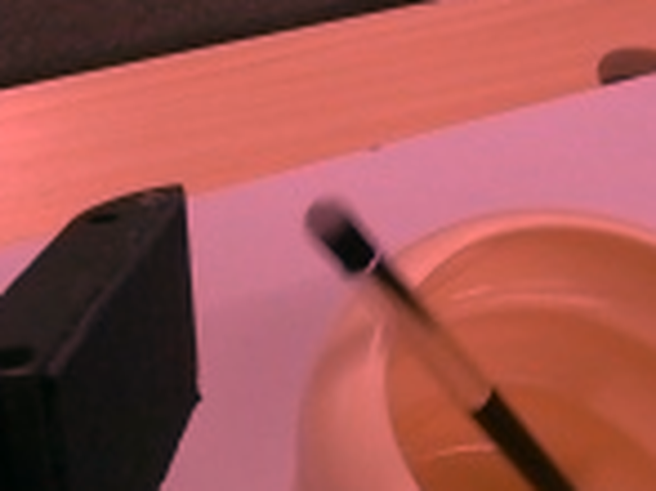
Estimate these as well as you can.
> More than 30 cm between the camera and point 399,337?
no
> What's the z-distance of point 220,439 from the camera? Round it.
It's roughly 27 cm from the lens.
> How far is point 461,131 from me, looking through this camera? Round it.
Approximately 35 cm.
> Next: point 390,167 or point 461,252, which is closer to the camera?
Point 461,252 sits closer.
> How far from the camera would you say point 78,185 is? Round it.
That's 35 cm.
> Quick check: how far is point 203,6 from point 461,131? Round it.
They're about 121 cm apart.
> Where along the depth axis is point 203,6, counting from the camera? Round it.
Maybe 150 cm.
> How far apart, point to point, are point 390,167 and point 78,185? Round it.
11 cm
